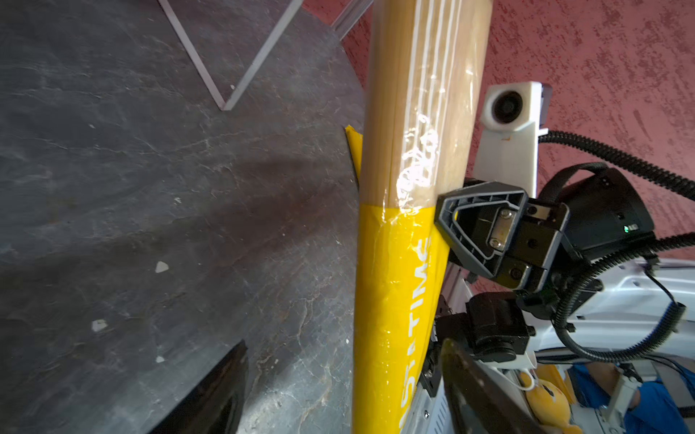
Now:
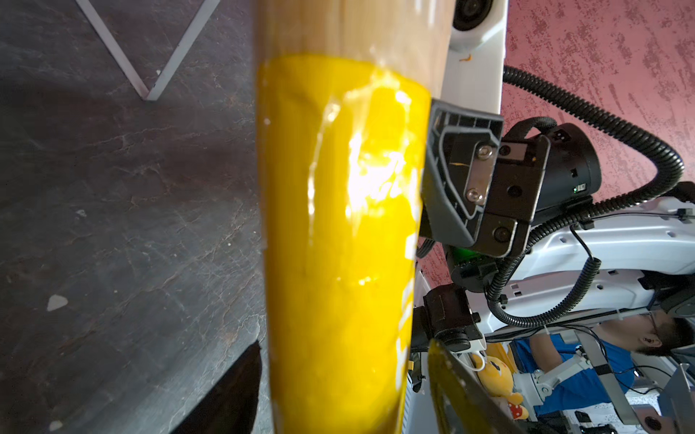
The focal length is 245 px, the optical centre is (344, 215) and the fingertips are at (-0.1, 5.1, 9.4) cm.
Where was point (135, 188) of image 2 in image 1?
[214, 182]
